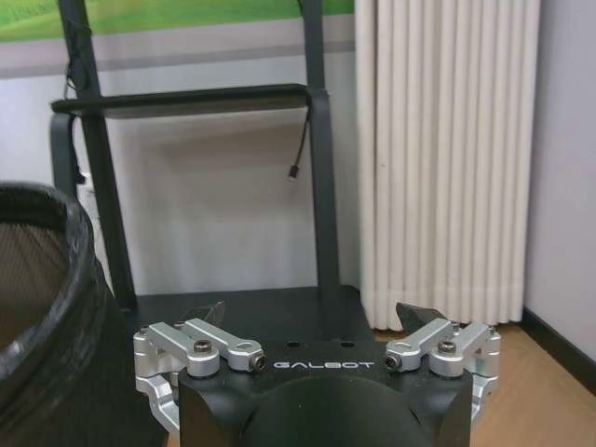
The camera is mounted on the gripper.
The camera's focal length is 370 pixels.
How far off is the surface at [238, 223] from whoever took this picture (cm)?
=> About 102 centimetres from the camera.
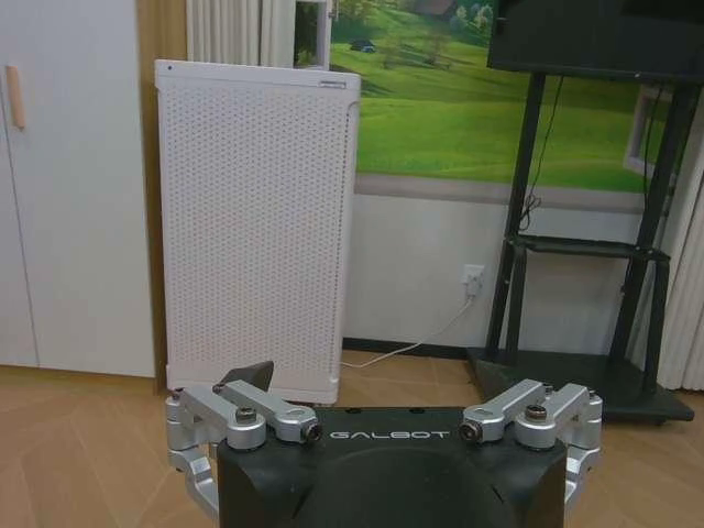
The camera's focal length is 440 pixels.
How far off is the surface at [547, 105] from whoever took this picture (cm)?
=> About 162 centimetres from the camera.
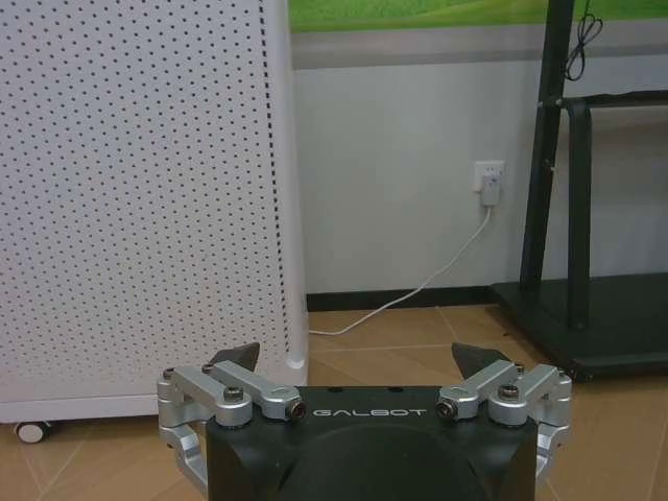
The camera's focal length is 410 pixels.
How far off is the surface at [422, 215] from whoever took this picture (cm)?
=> About 118 centimetres from the camera.
